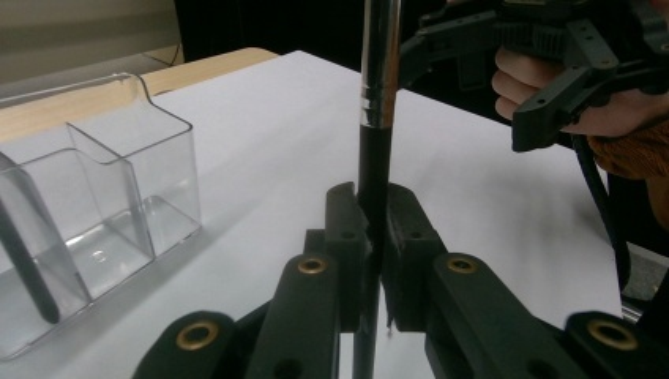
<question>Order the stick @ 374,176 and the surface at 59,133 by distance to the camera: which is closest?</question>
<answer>The stick @ 374,176.</answer>
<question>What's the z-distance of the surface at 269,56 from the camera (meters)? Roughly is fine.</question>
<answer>0.61m.</answer>
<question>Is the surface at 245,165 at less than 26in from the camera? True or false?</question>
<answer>True.</answer>
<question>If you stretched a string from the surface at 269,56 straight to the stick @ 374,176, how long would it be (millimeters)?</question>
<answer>599mm.</answer>
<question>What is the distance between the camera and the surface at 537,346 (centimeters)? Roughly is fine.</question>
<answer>4cm.</answer>
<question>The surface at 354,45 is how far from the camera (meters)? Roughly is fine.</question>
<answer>1.09m.</answer>
